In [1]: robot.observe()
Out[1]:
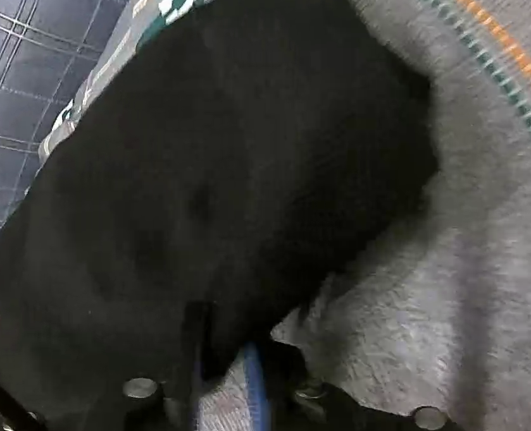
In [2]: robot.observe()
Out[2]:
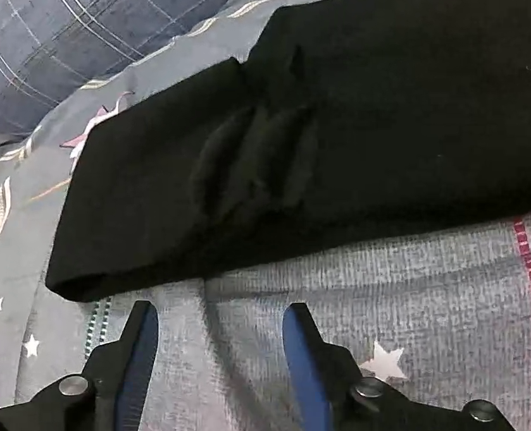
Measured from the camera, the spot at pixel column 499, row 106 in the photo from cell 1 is 8.9 centimetres away.
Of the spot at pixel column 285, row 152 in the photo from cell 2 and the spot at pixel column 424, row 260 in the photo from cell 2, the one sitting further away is the spot at pixel column 285, row 152 in the photo from cell 2.
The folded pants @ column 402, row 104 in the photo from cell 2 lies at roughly 16.3 centimetres from the camera.
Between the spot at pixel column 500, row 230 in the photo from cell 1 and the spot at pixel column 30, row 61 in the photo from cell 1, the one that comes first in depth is the spot at pixel column 500, row 230 in the photo from cell 1.
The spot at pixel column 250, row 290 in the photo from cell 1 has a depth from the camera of 10.9 centimetres.
